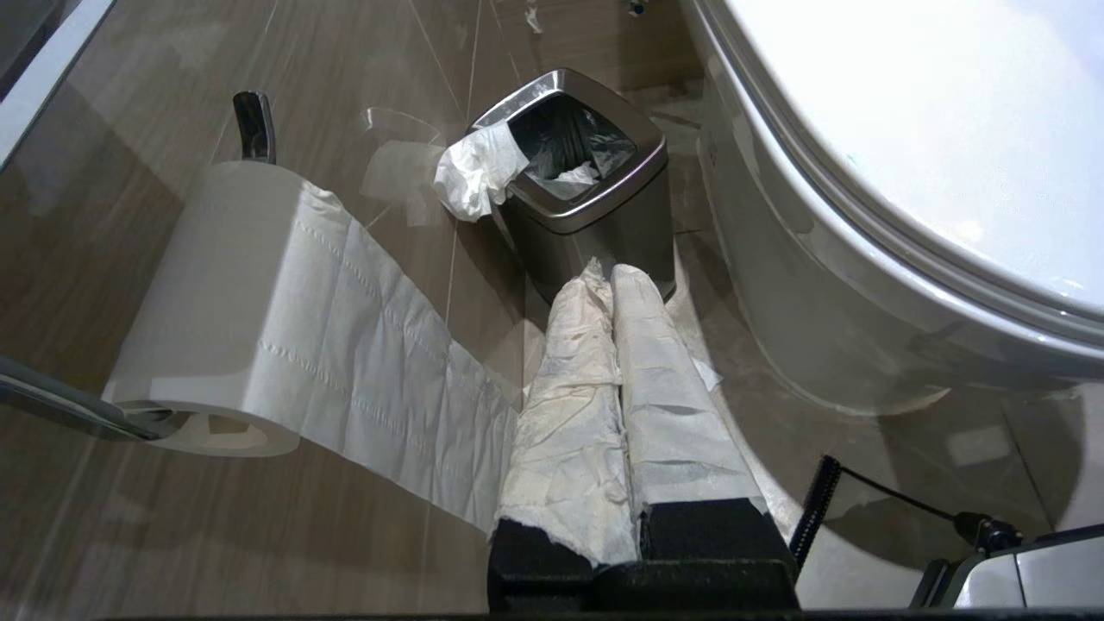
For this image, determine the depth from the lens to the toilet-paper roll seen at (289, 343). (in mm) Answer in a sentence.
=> Along the camera's viewing axis, the toilet-paper roll seen at (289, 343) is 203 mm out.
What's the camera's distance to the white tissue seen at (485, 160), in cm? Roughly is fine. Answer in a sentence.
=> From the viewpoint of this photo, the white tissue seen at (485, 160) is 64 cm away.
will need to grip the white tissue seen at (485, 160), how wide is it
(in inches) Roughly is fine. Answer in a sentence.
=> The width across the white tissue seen at (485, 160) works out to 4 in.
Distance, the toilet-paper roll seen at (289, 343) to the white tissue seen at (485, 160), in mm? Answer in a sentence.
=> The white tissue seen at (485, 160) lies at a distance from the toilet-paper roll seen at (289, 343) of about 480 mm.
